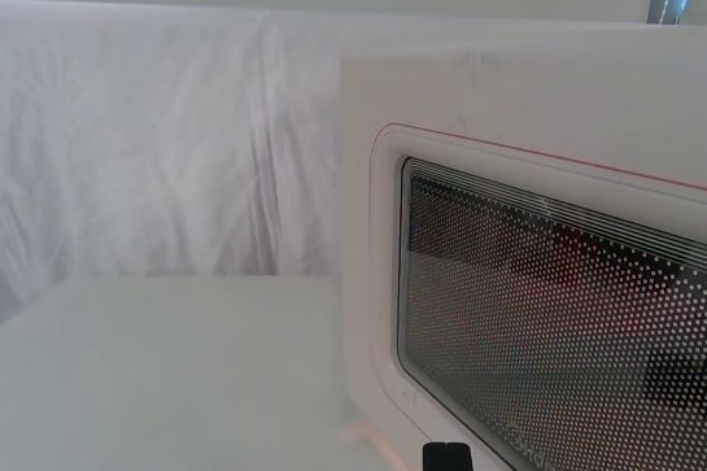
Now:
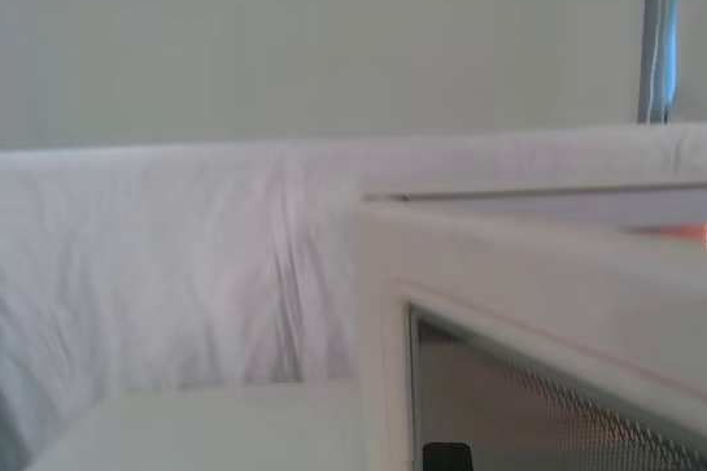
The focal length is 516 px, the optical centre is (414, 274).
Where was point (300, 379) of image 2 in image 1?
[275, 274]
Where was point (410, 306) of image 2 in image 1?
[404, 159]
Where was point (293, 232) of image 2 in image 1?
[272, 115]
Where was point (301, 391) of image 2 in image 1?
[276, 283]
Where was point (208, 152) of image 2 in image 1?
[178, 15]
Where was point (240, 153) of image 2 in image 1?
[215, 19]
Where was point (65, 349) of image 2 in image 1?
[20, 229]
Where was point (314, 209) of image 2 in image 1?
[296, 90]
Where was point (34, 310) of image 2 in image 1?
out of view
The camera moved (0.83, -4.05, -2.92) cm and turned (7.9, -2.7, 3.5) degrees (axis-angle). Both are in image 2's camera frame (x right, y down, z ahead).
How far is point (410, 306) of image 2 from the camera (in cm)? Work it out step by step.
In image 1: (404, 159)
Lens distortion: small
With the camera's turn undone = (404, 159) rotated by (-7.9, 2.7, -3.5) degrees = (424, 232)
Disparity in y = 232 - 306 = -74 px
Pixels from centre = 232 - 274 = -42 px
Depth = (focal length * move down - pixels from centre * move ahead) / disparity = (516 * (-4.05) - (-42) * (-2.92)) / (-74) = (-2089.8 - 122.64) / (-74) = -2212.44 / (-74) = 29.9 cm
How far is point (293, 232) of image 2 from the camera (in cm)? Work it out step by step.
In image 1: (272, 115)
Lens distortion: small
With the camera's turn undone = (272, 115) rotated by (-7.9, 2.7, -3.5) degrees = (295, 199)
Disparity in y = 199 - 232 = -33 px
Pixels from centre = 199 - 274 = -75 px
Depth = (focal length * move down - pixels from centre * move ahead) / disparity = (516 * (-4.05) - (-75) * (-2.92)) / (-33) = (-2089.8 - 219) / (-33) = -2308.8 / (-33) = 70.0 cm
